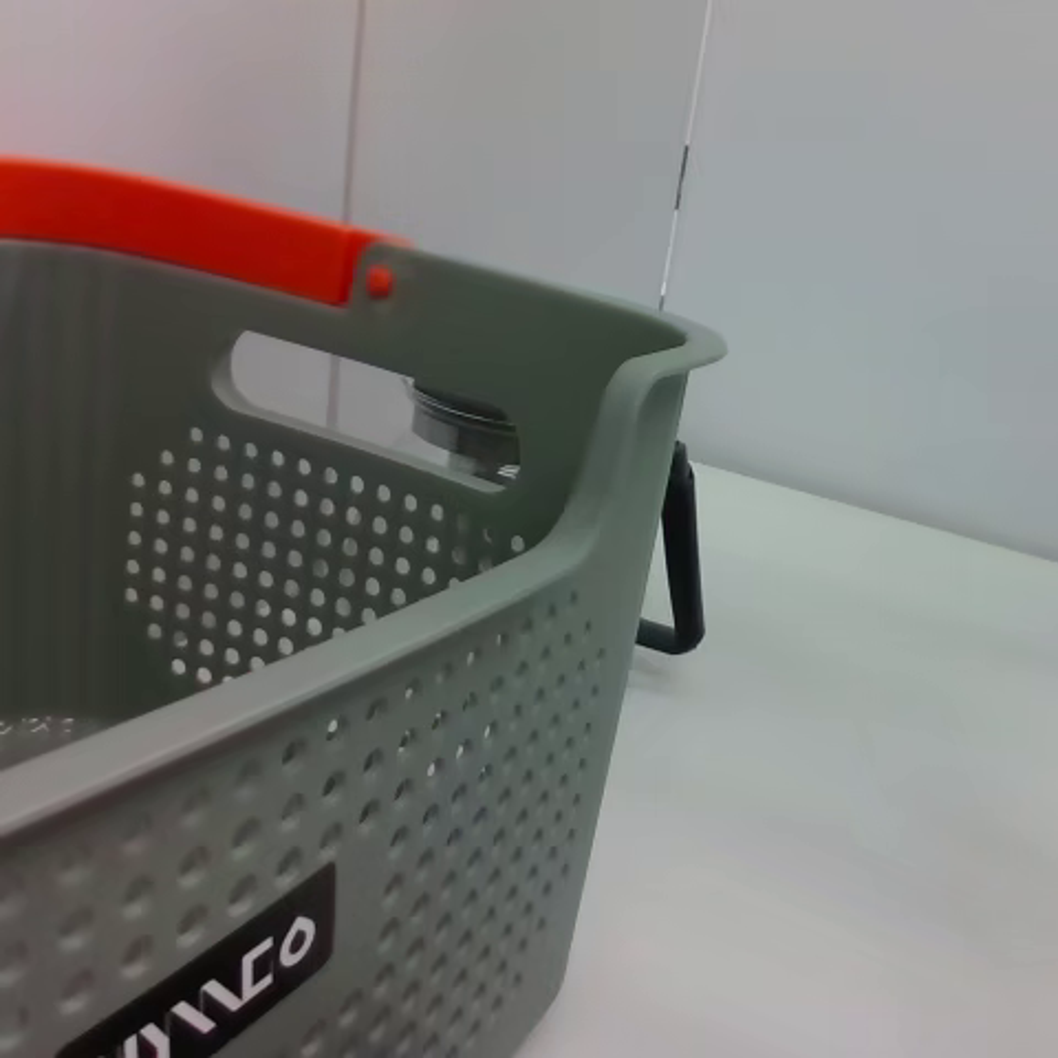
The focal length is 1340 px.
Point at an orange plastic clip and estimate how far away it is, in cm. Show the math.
Location: (199, 219)
Edges: (179, 265), (194, 188)
Size in the image = sqrt((194 - 179)**2 + (265 - 188)**2) = 78 px
True size ~ 2.4 cm
Depth = focal length * true size / size in the image = 1340 * 2.4 / 78 = 41.2 cm
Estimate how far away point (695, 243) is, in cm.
94.2
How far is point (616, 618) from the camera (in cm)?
32.6
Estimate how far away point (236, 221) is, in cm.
40.7
